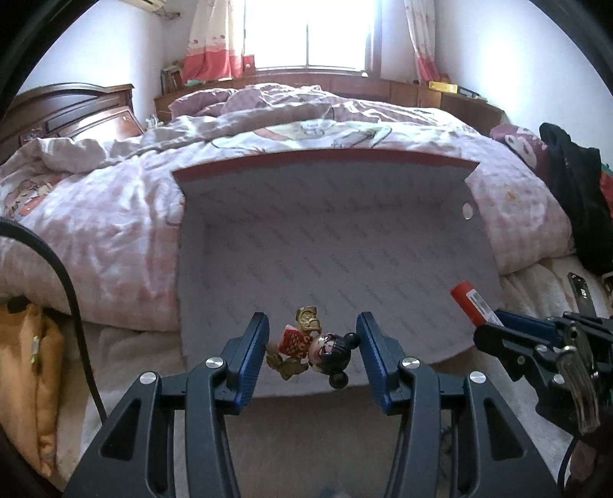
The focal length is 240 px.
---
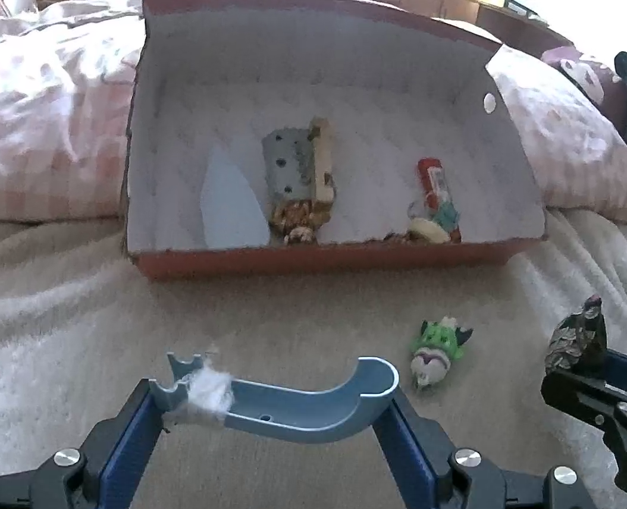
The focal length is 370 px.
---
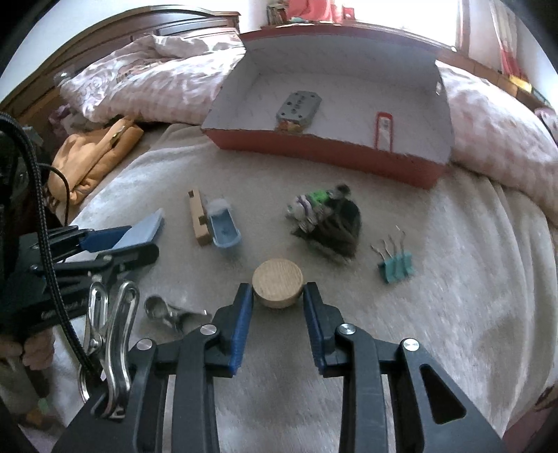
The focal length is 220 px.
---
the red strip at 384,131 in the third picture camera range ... 20 centimeters.
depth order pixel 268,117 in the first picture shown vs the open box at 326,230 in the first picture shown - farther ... Pixel 268,117 in the first picture shown.
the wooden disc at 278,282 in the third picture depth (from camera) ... 12 centimeters.
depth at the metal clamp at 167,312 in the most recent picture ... 12 centimeters.
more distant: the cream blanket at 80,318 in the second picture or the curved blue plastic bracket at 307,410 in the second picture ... The cream blanket.
